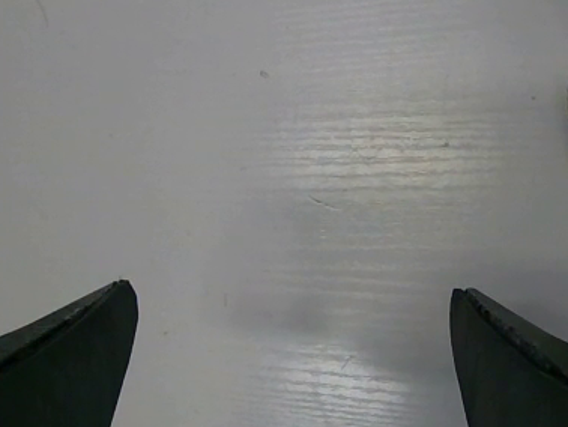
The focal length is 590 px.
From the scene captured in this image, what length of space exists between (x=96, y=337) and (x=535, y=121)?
0.166 meters

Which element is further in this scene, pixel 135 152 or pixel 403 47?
pixel 135 152

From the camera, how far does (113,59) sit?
258mm

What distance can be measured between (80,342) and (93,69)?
0.172m

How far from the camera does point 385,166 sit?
0.224 m

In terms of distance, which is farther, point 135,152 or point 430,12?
point 135,152

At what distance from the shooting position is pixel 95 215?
0.258 meters

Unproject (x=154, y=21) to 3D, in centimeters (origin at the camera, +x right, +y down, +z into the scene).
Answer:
(-5.5, -8.1, 25.3)

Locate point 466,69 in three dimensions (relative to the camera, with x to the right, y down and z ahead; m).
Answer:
(0.068, -0.053, 0.216)

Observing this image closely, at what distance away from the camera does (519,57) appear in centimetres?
21.1

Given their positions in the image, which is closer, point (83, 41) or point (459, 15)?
point (459, 15)

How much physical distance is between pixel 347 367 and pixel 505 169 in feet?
0.313

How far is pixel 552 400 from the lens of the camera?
84mm

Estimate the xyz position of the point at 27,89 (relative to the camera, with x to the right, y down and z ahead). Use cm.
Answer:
(-11.4, -5.5, 26.9)

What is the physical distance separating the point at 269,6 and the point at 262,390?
0.154m

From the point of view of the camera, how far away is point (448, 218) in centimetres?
21.7

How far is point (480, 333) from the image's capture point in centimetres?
12.2

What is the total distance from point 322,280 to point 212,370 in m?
0.059

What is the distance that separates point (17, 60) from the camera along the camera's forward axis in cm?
27.1

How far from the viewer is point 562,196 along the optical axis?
206 mm

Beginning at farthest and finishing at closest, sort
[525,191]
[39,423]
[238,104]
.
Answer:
[238,104]
[525,191]
[39,423]

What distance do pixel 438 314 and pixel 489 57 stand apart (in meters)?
0.097

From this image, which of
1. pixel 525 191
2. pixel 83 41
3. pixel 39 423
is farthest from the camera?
pixel 83 41
